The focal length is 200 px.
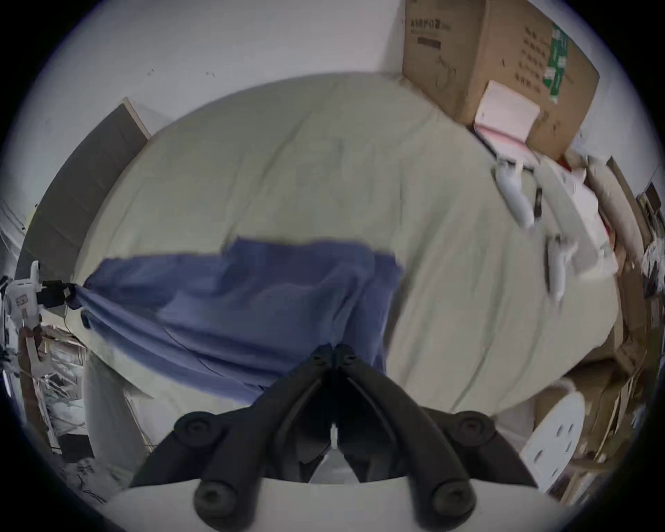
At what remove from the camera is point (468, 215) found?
0.23 m

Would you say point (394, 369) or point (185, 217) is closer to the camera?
point (394, 369)

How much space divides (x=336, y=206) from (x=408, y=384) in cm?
22.6

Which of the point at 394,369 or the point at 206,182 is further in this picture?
the point at 206,182

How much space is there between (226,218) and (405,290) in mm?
262

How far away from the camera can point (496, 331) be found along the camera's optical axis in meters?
0.17

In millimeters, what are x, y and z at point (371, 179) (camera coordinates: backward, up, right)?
(-268, 128, 57)

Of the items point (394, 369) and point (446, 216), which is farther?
point (446, 216)

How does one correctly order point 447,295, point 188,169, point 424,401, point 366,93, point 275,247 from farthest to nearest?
1. point 366,93
2. point 188,169
3. point 275,247
4. point 447,295
5. point 424,401

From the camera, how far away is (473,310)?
0.597 ft

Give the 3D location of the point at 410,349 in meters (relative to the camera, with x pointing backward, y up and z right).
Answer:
(-0.174, -0.083, 0.078)

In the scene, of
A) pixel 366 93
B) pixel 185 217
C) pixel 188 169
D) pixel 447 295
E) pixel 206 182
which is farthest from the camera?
pixel 366 93

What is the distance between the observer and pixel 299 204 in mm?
258

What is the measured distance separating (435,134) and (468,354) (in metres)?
0.41

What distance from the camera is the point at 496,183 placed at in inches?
10.24

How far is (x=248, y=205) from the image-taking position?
26.6 centimetres

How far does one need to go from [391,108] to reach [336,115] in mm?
150

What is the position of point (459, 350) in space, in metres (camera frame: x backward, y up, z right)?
(-0.168, -0.088, 0.134)

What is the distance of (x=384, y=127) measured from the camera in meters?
0.33

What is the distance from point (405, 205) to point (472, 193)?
13.1 cm

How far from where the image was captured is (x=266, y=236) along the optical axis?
0.790ft

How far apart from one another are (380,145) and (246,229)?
10.58 inches

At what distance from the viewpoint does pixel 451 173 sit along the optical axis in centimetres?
26.9
